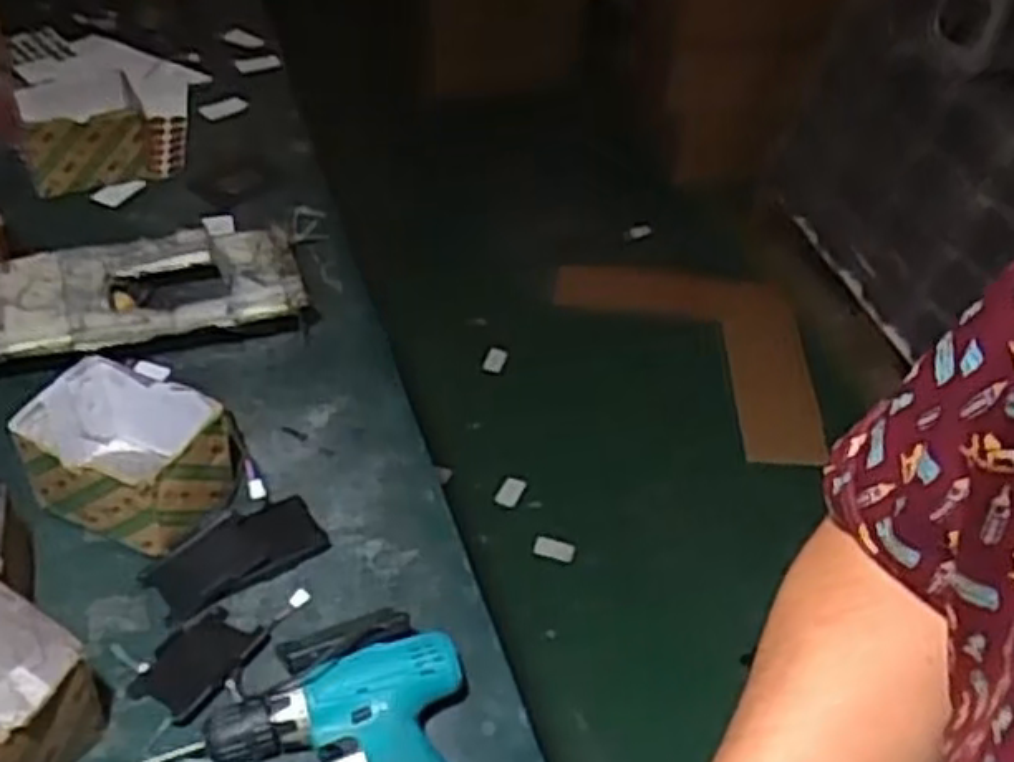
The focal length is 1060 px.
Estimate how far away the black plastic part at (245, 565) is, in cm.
89.4
